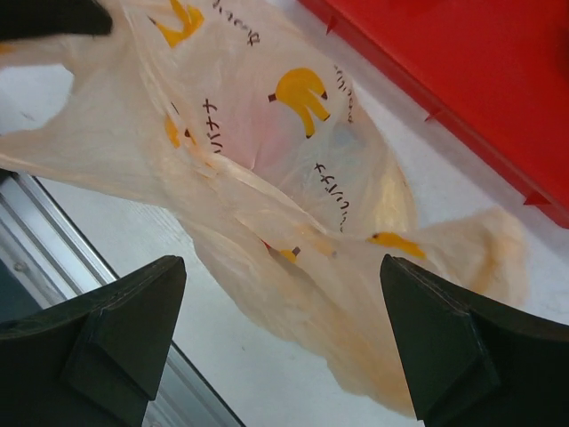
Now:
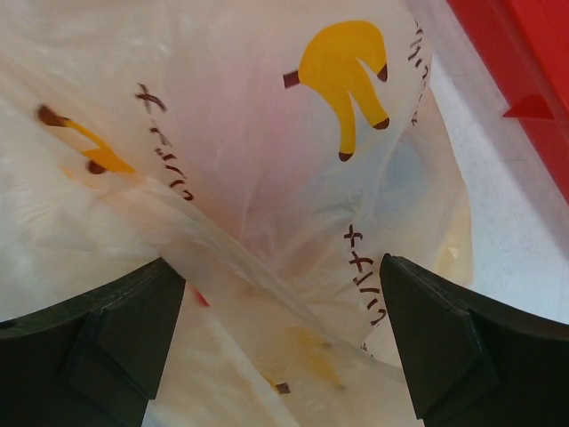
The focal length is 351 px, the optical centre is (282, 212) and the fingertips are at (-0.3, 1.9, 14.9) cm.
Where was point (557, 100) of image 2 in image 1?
[447, 107]
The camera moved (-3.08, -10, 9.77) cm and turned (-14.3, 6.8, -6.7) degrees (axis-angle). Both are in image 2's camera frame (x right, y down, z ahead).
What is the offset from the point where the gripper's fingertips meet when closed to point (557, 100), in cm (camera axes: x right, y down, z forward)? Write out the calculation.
In image 1: (447, 107)
Lens distortion: small
Corrected for the turn = (447, 107) rotated by (14.3, -6.8, 6.7) degrees = (429, 30)
Parallax in x = 429 - 557 = -128 px
Pixels from centre = 429 - 282 = 147 px
Depth = (focal length · move right - pixels from centre · move ahead) / parallax = (351 · (-3.08) - 147 · 9.77) / (-128) = (-1081.08 - 1436.19) / (-128) = -2517.27 / (-128) = 19.7 cm
Right of the camera ≈ 15.7 cm
Down from the camera ≈ -6.3 cm
Offset = (right, down, depth) - fingertips = (15.7, -6.3, 19.7) - (-0.3, 1.9, 14.9) = (16.0, -8.2, 4.8) cm
Between the fingers? no
